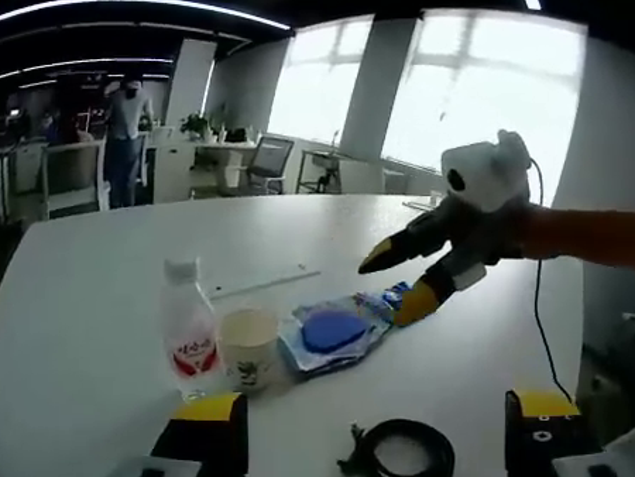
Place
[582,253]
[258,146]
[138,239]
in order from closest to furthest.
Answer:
[582,253], [138,239], [258,146]

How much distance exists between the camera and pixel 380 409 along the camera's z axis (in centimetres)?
30.7

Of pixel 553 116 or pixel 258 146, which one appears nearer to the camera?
pixel 553 116

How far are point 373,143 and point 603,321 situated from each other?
9.068ft

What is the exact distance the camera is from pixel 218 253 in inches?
25.32

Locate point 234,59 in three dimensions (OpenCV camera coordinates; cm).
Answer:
(-188.9, -369.8, 524.8)

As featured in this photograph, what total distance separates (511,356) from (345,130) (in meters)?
3.189

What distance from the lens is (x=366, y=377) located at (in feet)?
1.178

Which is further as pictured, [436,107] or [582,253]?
[436,107]

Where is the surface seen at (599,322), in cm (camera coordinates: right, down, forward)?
(214.2, 61.4, 144.6)

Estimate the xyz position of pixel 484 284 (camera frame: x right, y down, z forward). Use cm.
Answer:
(45.0, 12.0, 70.6)

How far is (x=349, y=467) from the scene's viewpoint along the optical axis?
0.226 meters

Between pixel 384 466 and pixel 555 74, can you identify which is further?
pixel 555 74

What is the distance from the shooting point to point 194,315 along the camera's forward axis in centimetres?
23.9

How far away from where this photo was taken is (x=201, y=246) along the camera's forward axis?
659 millimetres

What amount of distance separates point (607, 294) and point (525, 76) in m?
1.914

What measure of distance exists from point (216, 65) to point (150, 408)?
7.197m

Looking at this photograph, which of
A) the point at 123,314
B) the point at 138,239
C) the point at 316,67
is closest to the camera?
the point at 123,314

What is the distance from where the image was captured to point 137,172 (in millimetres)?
2379

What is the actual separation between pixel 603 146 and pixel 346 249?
2156 mm

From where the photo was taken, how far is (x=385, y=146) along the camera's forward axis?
113.75 inches

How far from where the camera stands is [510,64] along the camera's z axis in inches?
72.77

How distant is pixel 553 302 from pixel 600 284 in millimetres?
1610
